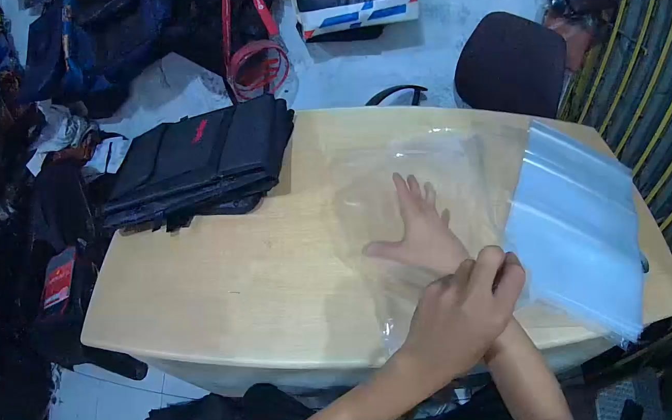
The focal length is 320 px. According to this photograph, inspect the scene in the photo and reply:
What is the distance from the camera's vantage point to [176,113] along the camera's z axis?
4.062ft

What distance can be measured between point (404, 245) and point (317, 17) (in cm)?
83.4

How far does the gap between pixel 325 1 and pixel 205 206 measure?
2.408 ft

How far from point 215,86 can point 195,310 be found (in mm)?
1075

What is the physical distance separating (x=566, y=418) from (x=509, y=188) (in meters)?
0.414

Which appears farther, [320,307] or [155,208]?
[155,208]

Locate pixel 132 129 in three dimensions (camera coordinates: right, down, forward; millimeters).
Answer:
(-964, -415, 1251)

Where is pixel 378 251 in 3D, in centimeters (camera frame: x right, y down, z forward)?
(5.3, 5.1, 39.0)

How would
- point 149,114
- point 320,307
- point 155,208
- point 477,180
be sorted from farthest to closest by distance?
point 149,114 > point 477,180 > point 155,208 > point 320,307

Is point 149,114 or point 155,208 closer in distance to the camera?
point 155,208

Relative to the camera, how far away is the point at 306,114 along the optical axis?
0.727 m

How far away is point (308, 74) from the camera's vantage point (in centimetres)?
118.8

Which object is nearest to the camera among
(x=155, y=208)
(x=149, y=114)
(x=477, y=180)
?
(x=155, y=208)

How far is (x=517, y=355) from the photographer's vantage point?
269 mm

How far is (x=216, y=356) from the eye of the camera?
15.49 inches

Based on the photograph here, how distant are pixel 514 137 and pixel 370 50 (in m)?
0.721

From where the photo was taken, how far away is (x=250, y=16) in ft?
2.813

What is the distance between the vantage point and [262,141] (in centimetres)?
54.5

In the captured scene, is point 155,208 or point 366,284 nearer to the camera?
point 366,284

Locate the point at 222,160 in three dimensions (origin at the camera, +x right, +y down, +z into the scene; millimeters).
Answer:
(-188, -86, 503)

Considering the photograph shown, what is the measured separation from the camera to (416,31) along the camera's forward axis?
1.032m

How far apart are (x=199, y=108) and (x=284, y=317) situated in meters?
1.163

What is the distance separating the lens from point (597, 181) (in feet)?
1.720
